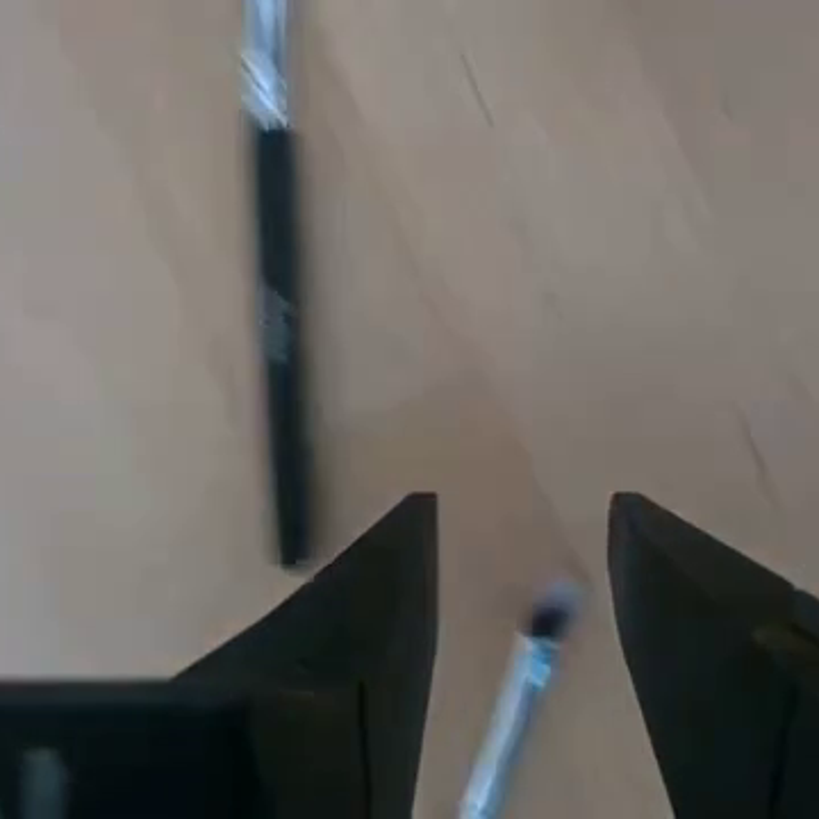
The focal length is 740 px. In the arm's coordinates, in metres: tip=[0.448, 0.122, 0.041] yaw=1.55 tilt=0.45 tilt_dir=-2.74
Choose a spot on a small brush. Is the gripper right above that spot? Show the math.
Small brush: pixel (538, 640)
Spot straight below the gripper: (546, 517)
Error right in the picture ≈ -0.002 m
Error up in the picture ≈ -0.023 m
Picture right, in the arm's axes = (cos(yaw), sin(yaw)) = (cos(1.55), sin(1.55)) = (0.021, 1.000)
Picture up, in the arm's axes = (-sin(yaw), cos(yaw)) = (-1.000, 0.021)
Move = error right × picture right + error up × picture up = -0.002 × (0.021, 1.000) + (-0.023) × (-1.000, 0.021) = (0.023, -0.002) m
New position = tip + move = (0.448, 0.122) + (0.023, -0.002) = (0.471, 0.120) m
Length of the move = √(0.023² + (-0.002)²) = 0.023 m
Lined up (within 0.02 m)? 0.023 ≥ 0.02, so no
